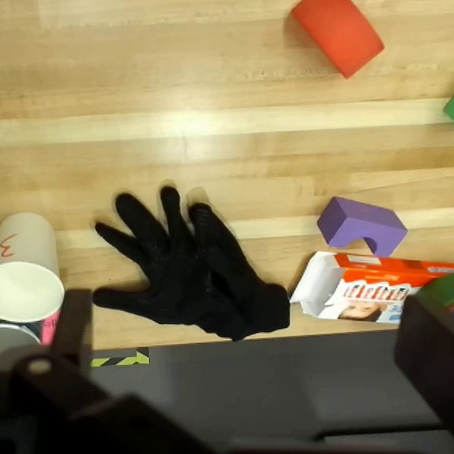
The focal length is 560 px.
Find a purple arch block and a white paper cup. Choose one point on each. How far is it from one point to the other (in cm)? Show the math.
Purple arch block: at (362, 222), depth ≈ 56.9 cm
White paper cup: at (27, 244), depth ≈ 51.6 cm
Offset across the image ≈ 32.9 cm
Depth offset = 56.9 - 51.6 = 5.3 cm
Distance = sqrt(offset across the image^2 + depth offset^2) = sqrt(32.9^2 + 5.3^2) = 33.3 cm
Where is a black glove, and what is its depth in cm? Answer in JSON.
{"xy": [183, 274], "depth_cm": 59.4}
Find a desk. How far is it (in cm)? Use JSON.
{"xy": [114, 144], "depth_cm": 52.7}
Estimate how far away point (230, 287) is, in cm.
60.0
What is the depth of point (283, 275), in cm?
66.7
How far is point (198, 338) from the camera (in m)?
0.733
